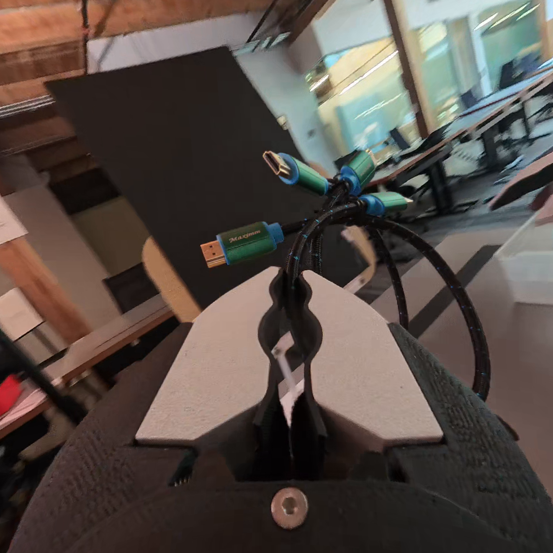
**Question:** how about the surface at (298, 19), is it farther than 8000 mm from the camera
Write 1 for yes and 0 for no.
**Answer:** 0

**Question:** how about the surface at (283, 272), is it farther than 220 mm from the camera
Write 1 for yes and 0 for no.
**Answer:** 0

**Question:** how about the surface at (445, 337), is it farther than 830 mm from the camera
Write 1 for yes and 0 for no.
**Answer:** 0

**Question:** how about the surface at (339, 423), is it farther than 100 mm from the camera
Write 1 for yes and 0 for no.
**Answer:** 0

